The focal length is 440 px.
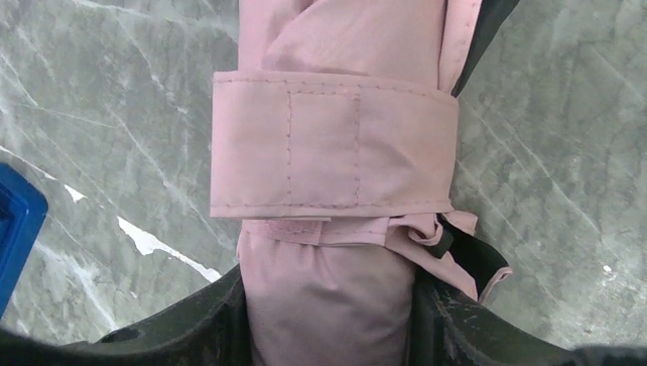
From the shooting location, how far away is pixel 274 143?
9.3 centimetres

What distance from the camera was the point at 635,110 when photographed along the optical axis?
0.401 feet

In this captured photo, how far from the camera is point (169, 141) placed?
0.177m

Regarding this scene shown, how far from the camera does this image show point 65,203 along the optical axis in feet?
0.656

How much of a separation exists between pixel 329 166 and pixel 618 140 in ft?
0.310

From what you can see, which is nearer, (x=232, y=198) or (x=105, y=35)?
(x=232, y=198)

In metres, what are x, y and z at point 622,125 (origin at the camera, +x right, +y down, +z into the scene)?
(0.090, -0.017, 0.124)

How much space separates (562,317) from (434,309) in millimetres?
72

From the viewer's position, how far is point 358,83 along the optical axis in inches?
3.48

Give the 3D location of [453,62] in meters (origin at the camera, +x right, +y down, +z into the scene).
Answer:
(0.028, -0.026, 0.093)

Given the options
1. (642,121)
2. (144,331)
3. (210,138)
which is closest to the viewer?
(144,331)

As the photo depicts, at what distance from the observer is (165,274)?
0.188 m

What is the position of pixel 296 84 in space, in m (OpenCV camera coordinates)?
(-0.005, -0.020, 0.090)

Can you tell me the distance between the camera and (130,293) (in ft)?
0.641

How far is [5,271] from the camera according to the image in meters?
0.209

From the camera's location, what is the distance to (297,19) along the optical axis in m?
0.092

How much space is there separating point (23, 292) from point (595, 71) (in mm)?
258

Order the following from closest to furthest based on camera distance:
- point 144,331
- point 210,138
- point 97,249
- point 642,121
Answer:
point 144,331 < point 642,121 < point 210,138 < point 97,249

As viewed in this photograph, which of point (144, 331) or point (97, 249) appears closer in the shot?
point (144, 331)

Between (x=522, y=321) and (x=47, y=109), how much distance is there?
0.207 meters

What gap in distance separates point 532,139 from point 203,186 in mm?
121

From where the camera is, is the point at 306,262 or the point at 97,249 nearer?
the point at 306,262

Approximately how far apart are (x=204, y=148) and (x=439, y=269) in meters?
0.108
